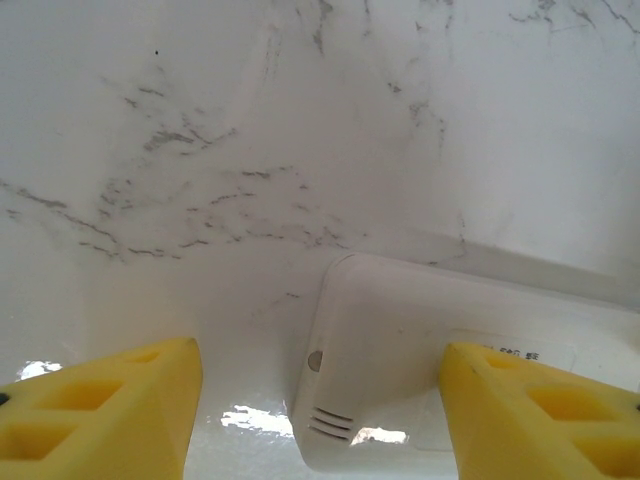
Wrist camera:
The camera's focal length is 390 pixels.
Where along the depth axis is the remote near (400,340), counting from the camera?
about 8.8 cm
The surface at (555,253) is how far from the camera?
about 11.8 cm
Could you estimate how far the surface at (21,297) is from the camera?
about 8.2 cm
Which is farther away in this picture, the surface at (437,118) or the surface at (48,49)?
the surface at (437,118)
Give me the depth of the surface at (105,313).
about 8.7 cm
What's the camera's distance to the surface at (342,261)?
about 9.9 cm
